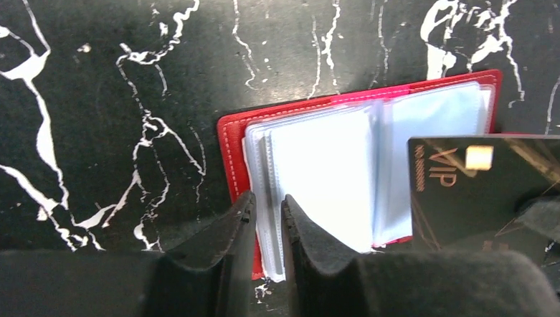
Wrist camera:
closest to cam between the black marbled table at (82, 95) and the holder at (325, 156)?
The black marbled table

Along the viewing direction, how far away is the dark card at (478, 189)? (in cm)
13.2 cm

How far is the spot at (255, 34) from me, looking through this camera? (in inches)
5.4 in

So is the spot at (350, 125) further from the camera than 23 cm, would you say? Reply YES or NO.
NO

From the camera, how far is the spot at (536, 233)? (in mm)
131 mm

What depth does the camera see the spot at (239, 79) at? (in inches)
5.7 in

